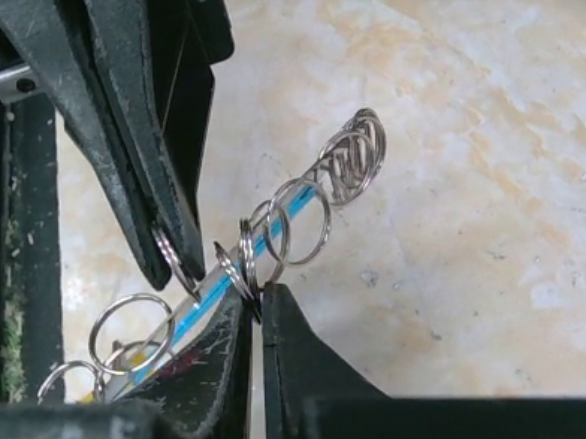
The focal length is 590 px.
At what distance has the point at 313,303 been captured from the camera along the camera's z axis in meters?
0.30

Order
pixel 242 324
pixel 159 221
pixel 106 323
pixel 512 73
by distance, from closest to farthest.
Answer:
1. pixel 242 324
2. pixel 159 221
3. pixel 106 323
4. pixel 512 73

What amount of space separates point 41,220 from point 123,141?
0.800 feet

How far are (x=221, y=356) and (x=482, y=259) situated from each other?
0.766 feet

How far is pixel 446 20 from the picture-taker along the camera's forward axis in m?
0.38

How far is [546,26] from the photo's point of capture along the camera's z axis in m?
0.37

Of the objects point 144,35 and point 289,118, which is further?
point 289,118

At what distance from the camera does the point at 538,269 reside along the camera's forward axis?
296mm

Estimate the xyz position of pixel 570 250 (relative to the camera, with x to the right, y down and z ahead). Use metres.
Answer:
(0.141, 0.016, 0.299)

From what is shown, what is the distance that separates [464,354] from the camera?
28.1 cm

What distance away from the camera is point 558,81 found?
0.35 m

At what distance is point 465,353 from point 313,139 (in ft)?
0.48

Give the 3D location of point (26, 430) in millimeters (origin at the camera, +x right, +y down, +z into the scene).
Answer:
(-15, 12, 33)

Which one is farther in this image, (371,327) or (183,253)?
(371,327)

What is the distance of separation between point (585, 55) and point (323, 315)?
225mm

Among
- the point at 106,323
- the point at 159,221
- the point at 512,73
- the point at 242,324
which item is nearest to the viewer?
the point at 242,324

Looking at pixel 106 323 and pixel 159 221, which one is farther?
pixel 106 323

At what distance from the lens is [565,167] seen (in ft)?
1.05

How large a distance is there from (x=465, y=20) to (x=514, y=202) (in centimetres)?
13.3

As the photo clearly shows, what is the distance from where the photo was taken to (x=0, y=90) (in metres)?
0.19

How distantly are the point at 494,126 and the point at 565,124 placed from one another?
3.9cm

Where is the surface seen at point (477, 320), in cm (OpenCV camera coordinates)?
(9.0, 4.9, 28.8)

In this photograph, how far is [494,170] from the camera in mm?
324
